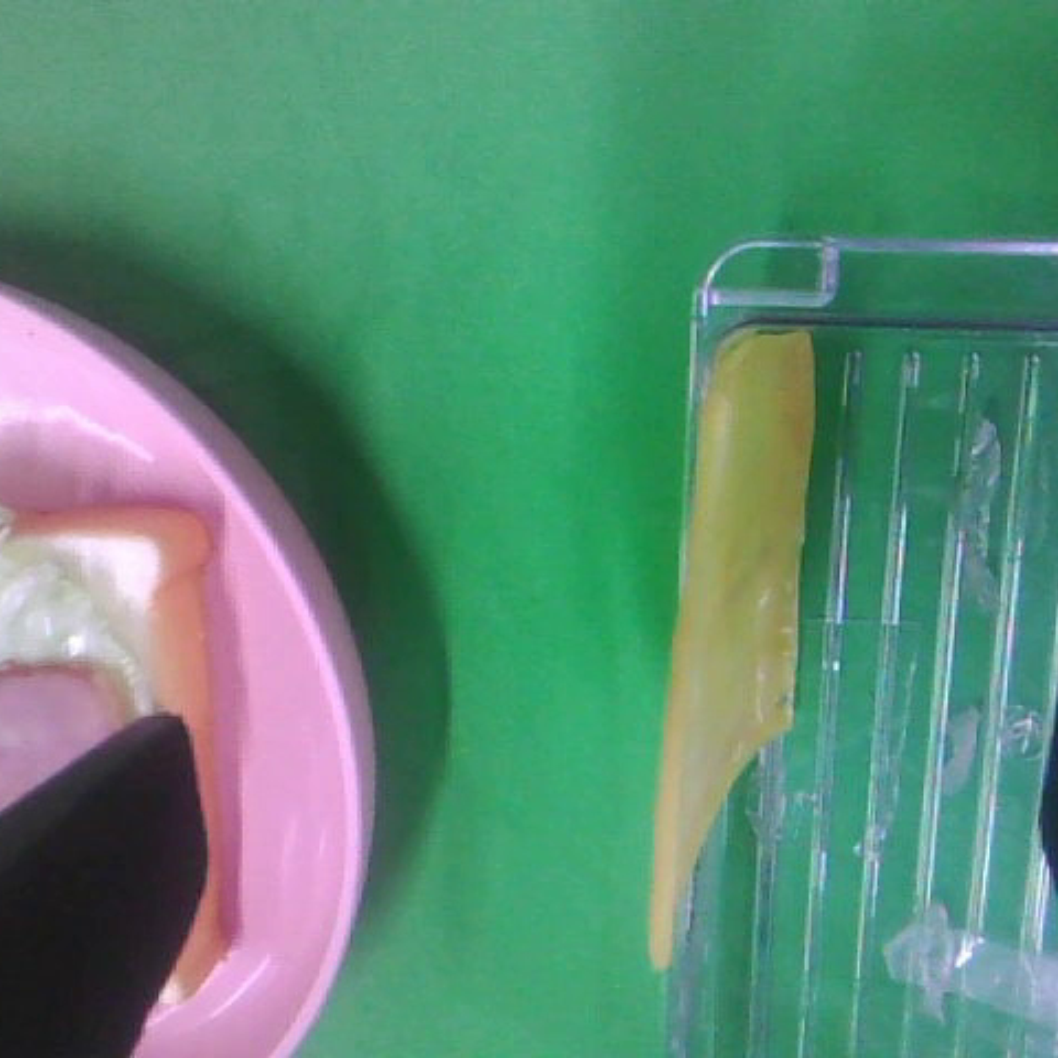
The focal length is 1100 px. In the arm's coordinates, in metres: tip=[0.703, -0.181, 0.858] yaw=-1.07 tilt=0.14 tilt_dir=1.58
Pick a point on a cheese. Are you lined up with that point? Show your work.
Cheese: pixel (735, 596)
Where the gripper would land: (658, 479)
Offset right in the picture: about 0.015 m
Offset up in the picture: about -0.007 m
Picture right, in the arm's axes = (cos(yaw), sin(yaw)) = (cos(-1.07), sin(-1.07)) = (0.480, -0.877)
Picture up, in the arm's axes = (-sin(yaw), cos(yaw)) = (0.877, 0.480)
Move = offset right * picture right + offset up * picture up = 0.015 * (0.480, -0.877) + (-0.007) * (0.877, 0.480) = (0.001, -0.017) m
New position = tip + move = (0.703, -0.181) + (0.001, -0.017) = (0.704, -0.198) m
Distance to move = sqrt(0.001^2 + (-0.017)^2) = 0.017 m
Lined up (within 0.02 m)? 0.017 < 0.02, so yes
